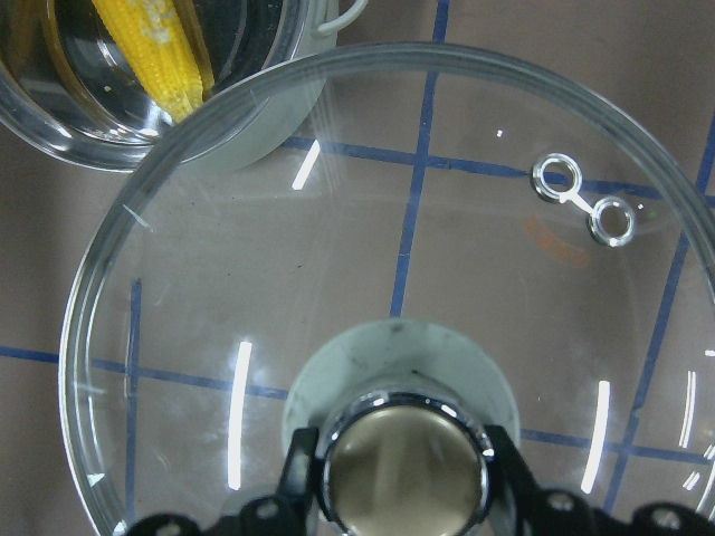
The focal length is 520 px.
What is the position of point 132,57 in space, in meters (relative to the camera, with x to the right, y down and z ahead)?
(-0.161, -0.149, 0.367)

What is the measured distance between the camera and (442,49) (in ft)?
0.57

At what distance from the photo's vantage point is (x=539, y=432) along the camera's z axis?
0.49 meters

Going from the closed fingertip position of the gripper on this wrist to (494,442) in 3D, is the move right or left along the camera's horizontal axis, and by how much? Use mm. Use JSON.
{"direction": "right", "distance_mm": 25}

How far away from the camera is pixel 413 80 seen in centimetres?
43.4

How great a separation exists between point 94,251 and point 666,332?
1.522 ft

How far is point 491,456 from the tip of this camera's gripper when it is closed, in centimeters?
3.6

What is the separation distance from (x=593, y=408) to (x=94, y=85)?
19.93 inches

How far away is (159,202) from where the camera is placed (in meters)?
0.19

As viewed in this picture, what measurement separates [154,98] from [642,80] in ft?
1.27

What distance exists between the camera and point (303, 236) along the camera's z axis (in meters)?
0.44

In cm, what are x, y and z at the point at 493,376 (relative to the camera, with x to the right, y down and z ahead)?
(3.9, 3.2, 15.0)

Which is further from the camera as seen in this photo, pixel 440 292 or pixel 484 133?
pixel 440 292

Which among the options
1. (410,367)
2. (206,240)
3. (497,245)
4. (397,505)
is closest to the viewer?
(397,505)

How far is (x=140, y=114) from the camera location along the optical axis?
41.4 cm

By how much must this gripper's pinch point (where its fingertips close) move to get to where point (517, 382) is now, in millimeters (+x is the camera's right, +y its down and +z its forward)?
(134, 48, 320)

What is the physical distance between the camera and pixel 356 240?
1.526 feet

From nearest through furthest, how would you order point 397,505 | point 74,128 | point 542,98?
1. point 397,505
2. point 542,98
3. point 74,128

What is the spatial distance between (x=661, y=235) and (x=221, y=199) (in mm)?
369

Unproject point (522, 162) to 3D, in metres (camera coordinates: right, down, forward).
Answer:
(0.137, -0.089, 0.437)

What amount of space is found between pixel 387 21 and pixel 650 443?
44.7cm

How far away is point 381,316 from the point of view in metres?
0.48

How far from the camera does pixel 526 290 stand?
1.518ft

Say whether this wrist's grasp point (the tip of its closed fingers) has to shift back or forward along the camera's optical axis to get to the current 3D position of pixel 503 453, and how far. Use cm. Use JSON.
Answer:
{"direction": "back", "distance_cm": 2.5}

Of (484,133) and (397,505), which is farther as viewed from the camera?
(484,133)

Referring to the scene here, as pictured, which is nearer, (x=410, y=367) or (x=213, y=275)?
(x=410, y=367)

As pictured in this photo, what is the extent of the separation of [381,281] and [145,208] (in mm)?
303
